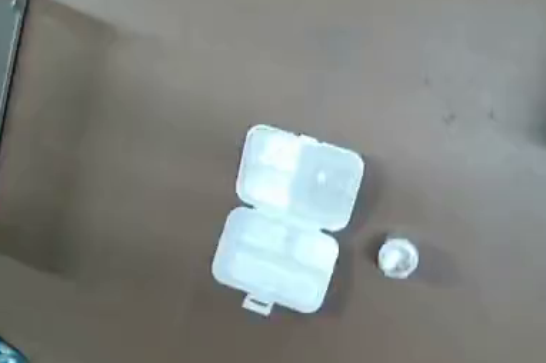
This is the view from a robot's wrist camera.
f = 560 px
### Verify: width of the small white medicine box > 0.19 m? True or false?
False

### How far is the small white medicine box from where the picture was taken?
0.498 m

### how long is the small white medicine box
0.164 m

